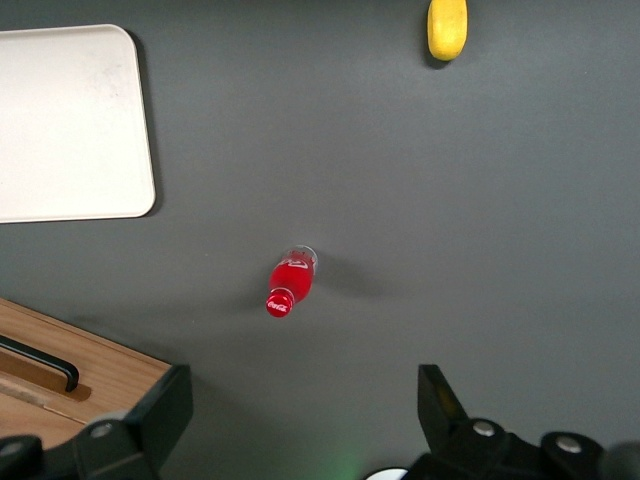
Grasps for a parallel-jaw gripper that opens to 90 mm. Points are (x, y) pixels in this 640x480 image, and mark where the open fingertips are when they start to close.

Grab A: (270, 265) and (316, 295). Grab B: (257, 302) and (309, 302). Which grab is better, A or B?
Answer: B

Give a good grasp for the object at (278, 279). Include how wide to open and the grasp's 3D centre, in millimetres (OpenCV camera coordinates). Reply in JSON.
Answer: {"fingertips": [[262, 278], [307, 307]], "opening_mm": 63, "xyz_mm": [-46, 61, 450]}

